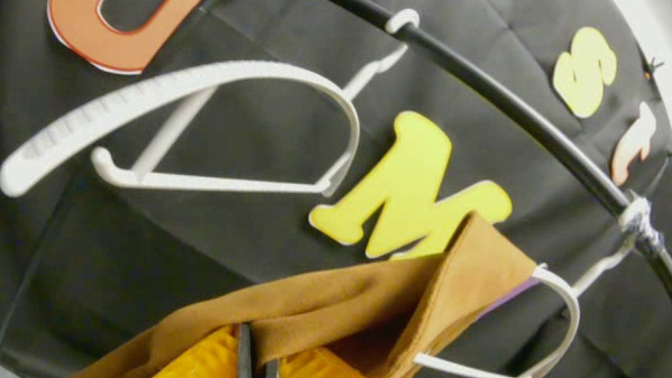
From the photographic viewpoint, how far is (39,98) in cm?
41.1

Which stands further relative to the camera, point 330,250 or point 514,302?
point 514,302

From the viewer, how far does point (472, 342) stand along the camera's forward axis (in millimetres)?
770

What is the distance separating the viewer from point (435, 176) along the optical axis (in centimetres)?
59.6

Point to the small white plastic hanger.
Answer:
(531, 337)

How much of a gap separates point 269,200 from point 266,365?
1.560ft

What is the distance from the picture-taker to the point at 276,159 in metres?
0.55

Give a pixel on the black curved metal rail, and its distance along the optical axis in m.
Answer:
[498, 101], 0.215 m

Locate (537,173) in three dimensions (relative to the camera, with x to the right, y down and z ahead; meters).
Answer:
(0.428, -0.028, 0.667)

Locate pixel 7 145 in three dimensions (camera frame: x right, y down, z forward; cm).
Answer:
(-56.0, -7.8, 42.1)

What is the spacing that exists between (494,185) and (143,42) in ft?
2.15

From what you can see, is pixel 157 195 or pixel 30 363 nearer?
pixel 157 195

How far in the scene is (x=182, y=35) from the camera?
0.28 m

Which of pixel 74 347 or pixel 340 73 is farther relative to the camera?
pixel 74 347

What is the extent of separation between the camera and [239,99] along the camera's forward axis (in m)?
0.50

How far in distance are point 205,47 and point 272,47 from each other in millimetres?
98

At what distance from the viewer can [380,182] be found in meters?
0.58

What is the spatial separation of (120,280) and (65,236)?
14.3 cm

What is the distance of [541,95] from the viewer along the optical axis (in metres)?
0.62
